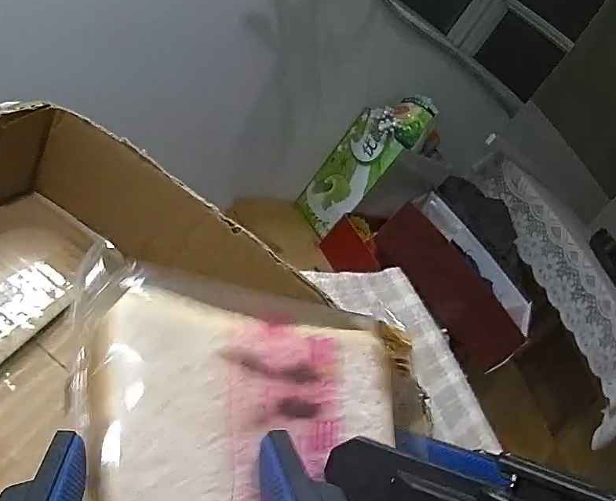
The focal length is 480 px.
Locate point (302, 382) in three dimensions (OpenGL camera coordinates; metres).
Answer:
(-0.001, -0.040, -0.146)

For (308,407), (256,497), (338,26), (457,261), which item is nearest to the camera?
(256,497)

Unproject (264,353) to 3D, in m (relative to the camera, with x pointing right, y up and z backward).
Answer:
(-0.013, -0.031, -0.143)

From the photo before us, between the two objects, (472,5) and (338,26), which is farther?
(472,5)

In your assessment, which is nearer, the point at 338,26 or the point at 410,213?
the point at 338,26

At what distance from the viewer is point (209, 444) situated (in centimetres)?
11.6

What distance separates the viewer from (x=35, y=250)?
0.218 meters

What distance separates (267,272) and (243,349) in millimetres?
97

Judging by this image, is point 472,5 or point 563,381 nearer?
point 563,381

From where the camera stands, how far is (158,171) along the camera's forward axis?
0.230 meters

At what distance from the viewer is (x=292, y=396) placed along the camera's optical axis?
0.140 m

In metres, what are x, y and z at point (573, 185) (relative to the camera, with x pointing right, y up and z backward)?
(0.825, 0.218, -1.313)

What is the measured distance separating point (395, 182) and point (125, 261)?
0.675 meters

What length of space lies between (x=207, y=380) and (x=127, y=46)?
525 mm

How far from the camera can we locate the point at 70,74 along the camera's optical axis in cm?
50.6

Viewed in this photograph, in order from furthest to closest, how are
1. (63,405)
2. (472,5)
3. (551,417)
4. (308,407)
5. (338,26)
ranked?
(472,5) > (551,417) > (338,26) > (63,405) > (308,407)

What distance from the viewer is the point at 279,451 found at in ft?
0.340

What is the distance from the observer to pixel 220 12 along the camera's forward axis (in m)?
0.560

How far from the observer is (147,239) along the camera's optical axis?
244 mm

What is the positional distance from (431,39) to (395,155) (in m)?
0.226

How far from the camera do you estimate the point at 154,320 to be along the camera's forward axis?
129 mm

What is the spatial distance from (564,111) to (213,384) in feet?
3.983

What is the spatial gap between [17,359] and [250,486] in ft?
0.411
